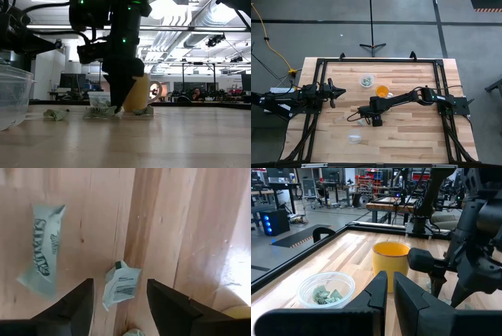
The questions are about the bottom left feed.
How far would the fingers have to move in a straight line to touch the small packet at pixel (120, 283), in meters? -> Looks like 0.007 m.
